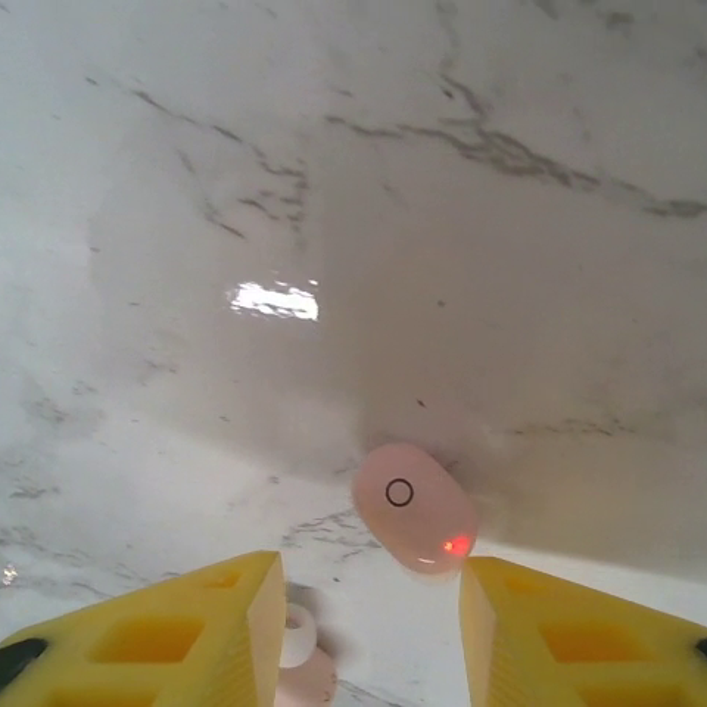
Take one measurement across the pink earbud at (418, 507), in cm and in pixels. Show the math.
Actual size: about 1.6 cm
Edges: (380, 543), (452, 477)
Size in pixels = sqrt((452 - 380)^2 + (543 - 477)^2) = 98 px
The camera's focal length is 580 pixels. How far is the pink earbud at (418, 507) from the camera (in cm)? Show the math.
Depth = focal length * actual size / size in pixels = 580 * 1.6 / 98 = 9.5 cm
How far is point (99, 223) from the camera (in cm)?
9.1
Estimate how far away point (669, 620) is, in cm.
6.8
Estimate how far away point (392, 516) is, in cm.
9.3
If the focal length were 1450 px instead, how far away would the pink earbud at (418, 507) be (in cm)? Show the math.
Depth = focal length * actual size / size in pixels = 1450 * 1.6 / 98 = 23.7 cm
